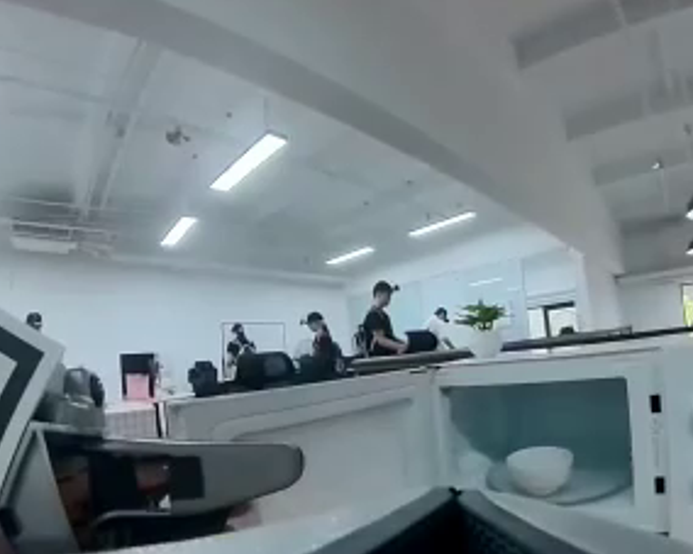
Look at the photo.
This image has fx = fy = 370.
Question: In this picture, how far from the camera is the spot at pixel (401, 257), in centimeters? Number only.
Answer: 605.2

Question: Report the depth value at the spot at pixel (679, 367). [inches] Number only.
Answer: 10.6

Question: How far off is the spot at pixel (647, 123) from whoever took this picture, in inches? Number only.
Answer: 121.2

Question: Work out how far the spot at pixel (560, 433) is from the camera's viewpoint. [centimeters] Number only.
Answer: 58.8

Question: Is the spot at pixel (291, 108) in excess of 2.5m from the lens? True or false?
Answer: true

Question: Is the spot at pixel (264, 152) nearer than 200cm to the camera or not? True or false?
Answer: false

